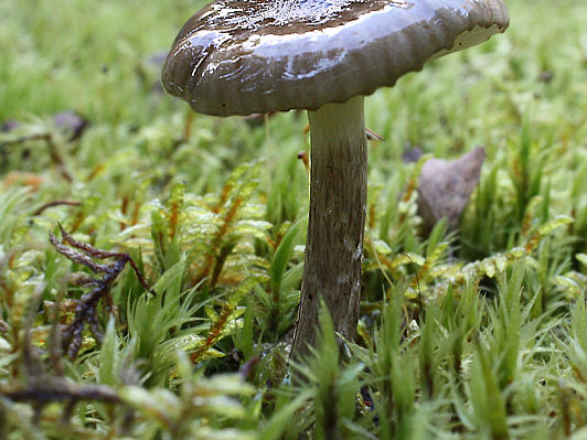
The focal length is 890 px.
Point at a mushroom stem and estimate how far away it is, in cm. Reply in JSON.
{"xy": [334, 222], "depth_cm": 16.5}
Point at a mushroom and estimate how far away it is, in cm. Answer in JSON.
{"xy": [324, 83], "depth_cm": 13.5}
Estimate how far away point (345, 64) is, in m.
0.135
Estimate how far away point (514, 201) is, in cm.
21.7
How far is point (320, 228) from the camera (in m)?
0.166
